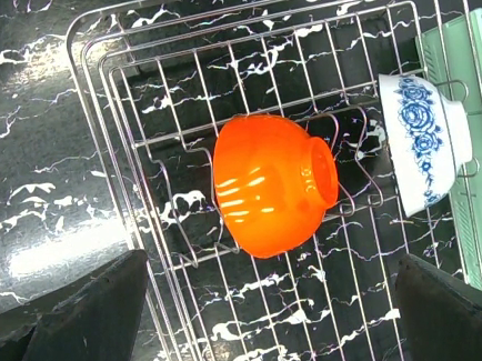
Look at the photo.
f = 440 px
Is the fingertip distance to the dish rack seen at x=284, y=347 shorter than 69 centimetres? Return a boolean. True
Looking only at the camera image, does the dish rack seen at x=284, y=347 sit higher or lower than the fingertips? Lower
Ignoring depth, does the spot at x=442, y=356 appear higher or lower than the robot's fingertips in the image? Lower
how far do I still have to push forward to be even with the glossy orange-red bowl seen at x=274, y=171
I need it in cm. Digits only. 12.7
